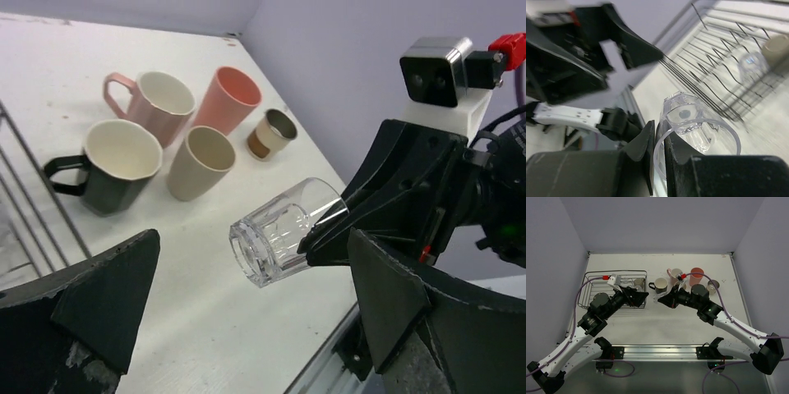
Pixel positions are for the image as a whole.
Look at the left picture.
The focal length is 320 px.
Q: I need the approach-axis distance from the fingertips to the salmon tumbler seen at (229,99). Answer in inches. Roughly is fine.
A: Roughly 14 inches
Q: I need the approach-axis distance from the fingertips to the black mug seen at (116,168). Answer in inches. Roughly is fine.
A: Roughly 7 inches
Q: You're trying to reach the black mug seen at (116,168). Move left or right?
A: Left
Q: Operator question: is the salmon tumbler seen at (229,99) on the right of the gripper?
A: No
